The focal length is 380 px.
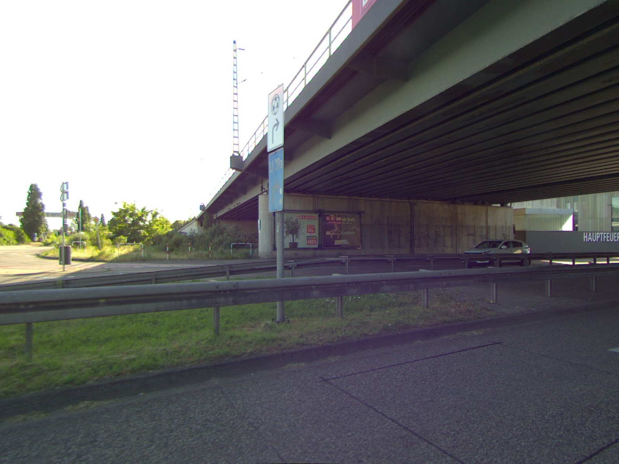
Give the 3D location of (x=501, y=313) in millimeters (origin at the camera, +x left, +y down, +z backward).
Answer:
(-3384, 1382, -6785)

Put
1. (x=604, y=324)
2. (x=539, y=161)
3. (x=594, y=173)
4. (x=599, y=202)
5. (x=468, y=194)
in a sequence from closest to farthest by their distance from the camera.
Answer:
(x=604, y=324) < (x=539, y=161) < (x=594, y=173) < (x=468, y=194) < (x=599, y=202)

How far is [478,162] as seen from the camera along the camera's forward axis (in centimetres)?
1945

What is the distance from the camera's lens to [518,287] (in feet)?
33.4

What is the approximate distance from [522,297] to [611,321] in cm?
171

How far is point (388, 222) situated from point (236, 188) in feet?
51.5

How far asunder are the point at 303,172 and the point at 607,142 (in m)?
14.9

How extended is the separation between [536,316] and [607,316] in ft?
4.76

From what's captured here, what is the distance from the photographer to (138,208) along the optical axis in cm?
5038

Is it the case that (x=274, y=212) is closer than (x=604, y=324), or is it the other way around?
(x=274, y=212)

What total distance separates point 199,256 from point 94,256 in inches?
250

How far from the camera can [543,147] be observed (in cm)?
1610

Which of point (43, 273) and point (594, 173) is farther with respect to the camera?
point (594, 173)

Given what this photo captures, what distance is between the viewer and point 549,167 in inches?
809

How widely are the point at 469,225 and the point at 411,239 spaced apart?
7.62 meters

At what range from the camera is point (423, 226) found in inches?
1363

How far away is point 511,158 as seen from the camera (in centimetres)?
1870

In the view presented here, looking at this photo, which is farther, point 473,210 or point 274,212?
point 473,210

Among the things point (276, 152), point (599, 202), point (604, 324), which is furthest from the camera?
point (599, 202)

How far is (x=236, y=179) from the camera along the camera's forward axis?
109ft

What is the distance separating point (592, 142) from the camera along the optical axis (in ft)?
50.1

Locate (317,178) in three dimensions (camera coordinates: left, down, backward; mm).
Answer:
(-497, -3311, -24345)

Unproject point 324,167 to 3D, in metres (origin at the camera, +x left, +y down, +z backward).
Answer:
(-0.82, -3.32, -20.51)
